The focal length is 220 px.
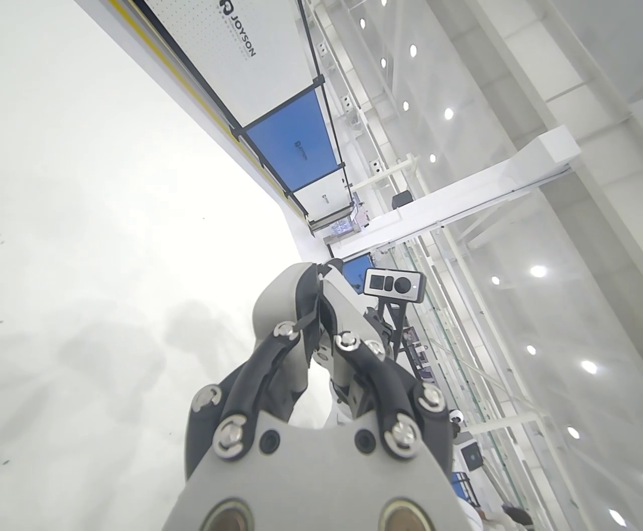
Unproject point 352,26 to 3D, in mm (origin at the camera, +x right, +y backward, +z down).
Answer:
(729, -4441, -4835)

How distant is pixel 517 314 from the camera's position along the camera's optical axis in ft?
12.111

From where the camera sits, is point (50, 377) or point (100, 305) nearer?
point (50, 377)

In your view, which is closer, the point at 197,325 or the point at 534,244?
the point at 197,325

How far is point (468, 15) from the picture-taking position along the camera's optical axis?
279.0 cm

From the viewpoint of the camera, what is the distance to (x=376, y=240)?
11.183 feet

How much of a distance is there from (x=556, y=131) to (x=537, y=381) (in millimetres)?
3756

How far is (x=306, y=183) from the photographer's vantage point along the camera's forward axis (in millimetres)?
2636

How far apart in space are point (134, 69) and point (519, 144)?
396.2 cm

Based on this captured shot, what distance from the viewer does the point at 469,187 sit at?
2806 mm

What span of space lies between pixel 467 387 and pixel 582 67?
498.4 cm

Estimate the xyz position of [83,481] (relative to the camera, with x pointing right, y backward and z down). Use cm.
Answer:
(-12.3, -11.8, 11.0)

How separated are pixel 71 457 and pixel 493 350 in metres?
5.629

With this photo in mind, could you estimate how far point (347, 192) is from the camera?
309.1 cm

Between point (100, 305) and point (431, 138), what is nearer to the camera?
point (100, 305)

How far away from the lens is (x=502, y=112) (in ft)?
9.349

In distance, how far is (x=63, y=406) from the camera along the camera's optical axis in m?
0.121
